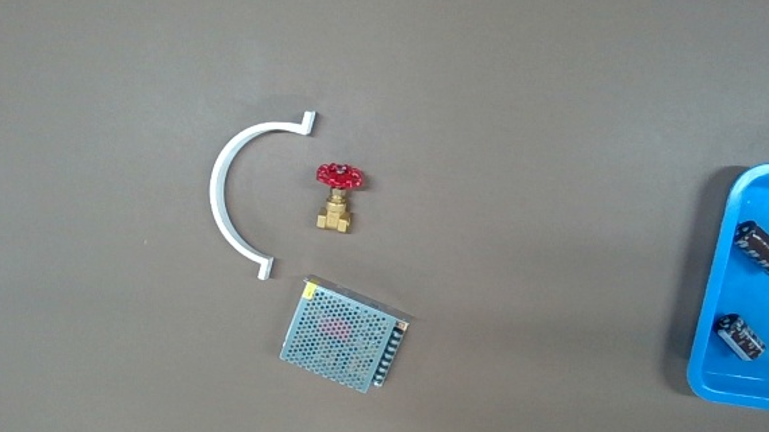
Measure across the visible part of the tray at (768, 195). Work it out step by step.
Real size ≈ 25.9 cm
Edge pixels: (746, 171), (746, 405)
Size in the image = 405 - 171 = 234 px
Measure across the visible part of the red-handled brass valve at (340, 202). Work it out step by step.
Real size ≈ 7.3 cm
Edge pixels: (340, 164), (340, 230)
Size in the image = 230 - 164 = 66 px
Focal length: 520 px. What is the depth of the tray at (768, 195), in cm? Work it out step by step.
Depth = focal length × real size / size in the image = 520 × 25.9 / 234 = 57.6 cm
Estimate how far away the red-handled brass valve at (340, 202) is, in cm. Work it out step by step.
Depth = focal length × real size / size in the image = 520 × 7.3 / 66 = 57.5 cm
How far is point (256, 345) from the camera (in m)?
0.646
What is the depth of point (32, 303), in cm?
66.1
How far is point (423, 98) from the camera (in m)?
0.578
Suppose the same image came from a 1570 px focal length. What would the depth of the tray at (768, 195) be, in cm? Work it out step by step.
Depth = focal length × real size / size in the image = 1570 × 25.9 / 234 = 173.8 cm
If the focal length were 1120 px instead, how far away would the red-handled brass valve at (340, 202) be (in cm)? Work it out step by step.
Depth = focal length × real size / size in the image = 1120 × 7.3 / 66 = 123.9 cm
